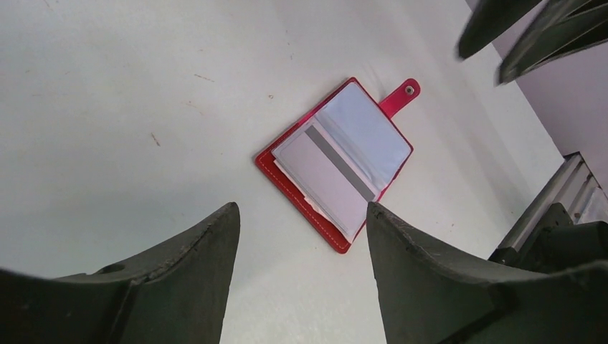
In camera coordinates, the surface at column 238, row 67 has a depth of 26.5 cm.
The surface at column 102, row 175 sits 18.6 cm from the camera.
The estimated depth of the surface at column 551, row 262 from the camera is 37.8 cm.
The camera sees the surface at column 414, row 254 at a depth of 8.6 cm.
